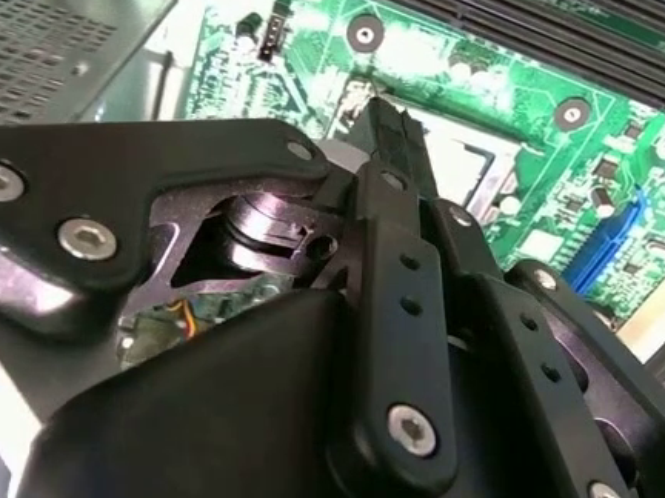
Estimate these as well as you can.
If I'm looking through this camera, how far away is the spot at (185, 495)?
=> About 5.9cm.
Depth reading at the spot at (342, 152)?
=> About 14.5cm.
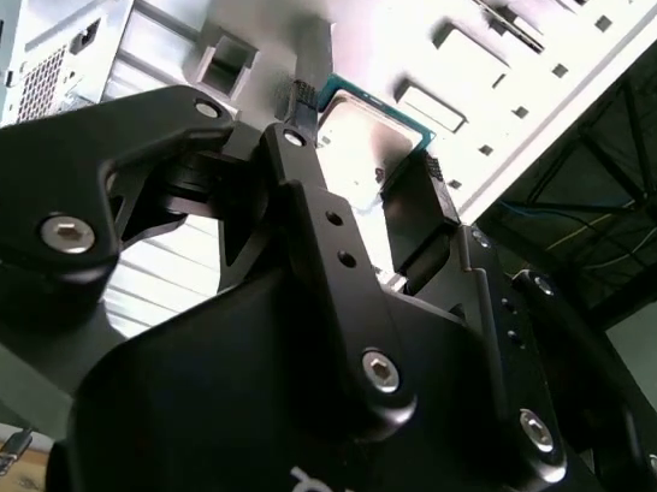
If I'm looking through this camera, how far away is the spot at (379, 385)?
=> About 6.7cm.
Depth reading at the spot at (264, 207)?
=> About 10.0cm.
